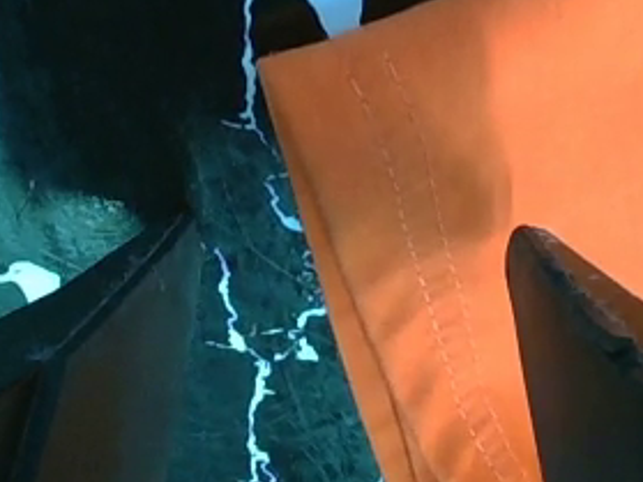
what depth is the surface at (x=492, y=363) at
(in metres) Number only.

0.171

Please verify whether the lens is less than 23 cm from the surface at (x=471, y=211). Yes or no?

Yes.

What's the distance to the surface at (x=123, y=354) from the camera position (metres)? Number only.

0.109

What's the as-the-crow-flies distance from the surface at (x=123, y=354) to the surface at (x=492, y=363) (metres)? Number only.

0.083

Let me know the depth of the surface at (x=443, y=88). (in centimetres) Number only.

14.0

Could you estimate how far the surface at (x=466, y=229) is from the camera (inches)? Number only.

6.1

